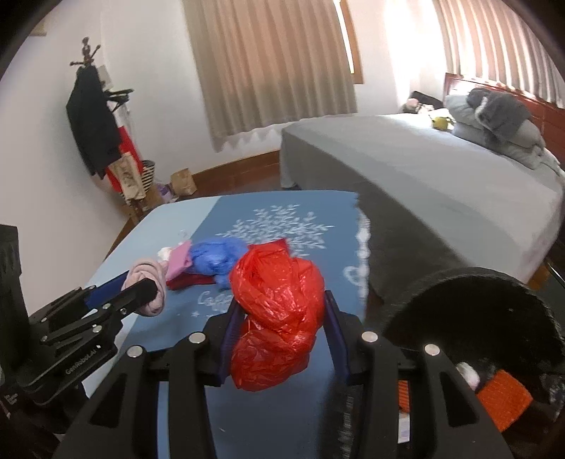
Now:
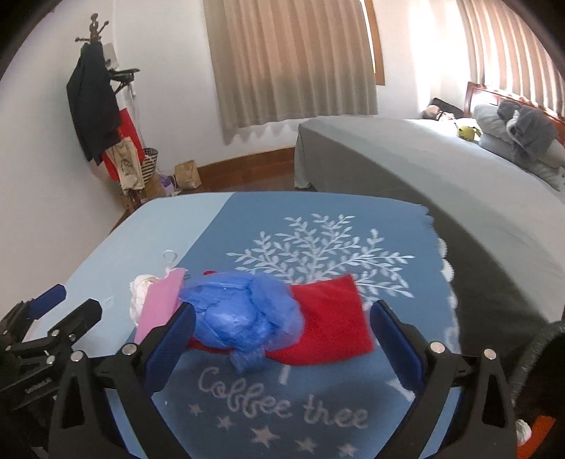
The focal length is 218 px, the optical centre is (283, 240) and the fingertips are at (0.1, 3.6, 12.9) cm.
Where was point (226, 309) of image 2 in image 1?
[212, 252]
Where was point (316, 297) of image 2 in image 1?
[263, 249]
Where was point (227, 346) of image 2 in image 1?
[212, 273]
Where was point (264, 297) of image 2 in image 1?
[233, 245]
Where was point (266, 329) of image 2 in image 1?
[232, 263]
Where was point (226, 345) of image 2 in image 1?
[212, 272]
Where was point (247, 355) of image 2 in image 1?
[223, 277]
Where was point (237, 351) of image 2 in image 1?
[217, 275]
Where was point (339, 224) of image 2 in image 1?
[288, 210]
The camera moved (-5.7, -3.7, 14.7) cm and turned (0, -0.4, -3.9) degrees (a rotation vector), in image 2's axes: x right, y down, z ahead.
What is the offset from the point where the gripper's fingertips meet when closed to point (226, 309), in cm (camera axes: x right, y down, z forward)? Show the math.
In image 1: (212, 252)
Lens distortion: too large to triangulate
Depth by eye ≈ 14.1 cm
Right of the camera ≈ -3.9 cm
Down from the camera ≈ 4.7 cm
Offset = (right, down, depth) - fingertips = (-3.9, 4.7, 14.1) - (0.1, 3.6, 12.9) = (-4.0, 1.1, 1.2) cm
Between the fingers? maybe
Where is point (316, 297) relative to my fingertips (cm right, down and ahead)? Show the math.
In image 1: (263, 249)
Lens distortion: small
With the camera's turn undone = (263, 249) rotated by (0, 0.4, 3.9) degrees = (264, 248)
Parallax in x = 264 - 316 = -52 px
Pixels from centre = 264 - 283 = -19 px
Depth = (focal length × move right - pixels from centre × move ahead) / parallax = (218 × (-5.7) - (-19) × 14.7) / (-52) = (-1242.6 - (-279.3)) / (-52) = -963.3 / (-52) = 18.5 cm
Right of the camera ≈ 2.9 cm
Down from the camera ≈ 5.0 cm
Offset = (right, down, depth) - fingertips = (2.9, 5.0, 18.5) - (0.1, 3.6, 12.9) = (2.8, 1.4, 5.6) cm
Between the fingers? no
